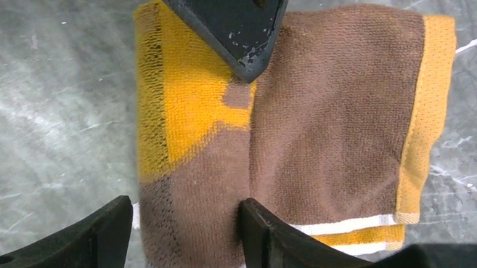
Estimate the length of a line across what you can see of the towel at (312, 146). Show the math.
True size ≈ 15.0 cm
Endpoints: (138, 144), (430, 149)
Size in the image = sqrt((430 - 138)^2 + (149 - 144)^2) = 292 px
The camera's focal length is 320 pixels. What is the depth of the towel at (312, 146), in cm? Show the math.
Depth = focal length * true size / size in the image = 320 * 15.0 / 292 = 16.4 cm
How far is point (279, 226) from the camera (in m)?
0.102
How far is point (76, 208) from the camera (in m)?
0.180
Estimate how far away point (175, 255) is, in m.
0.144
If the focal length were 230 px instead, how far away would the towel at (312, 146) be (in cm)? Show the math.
Depth = focal length * true size / size in the image = 230 * 15.0 / 292 = 11.8 cm
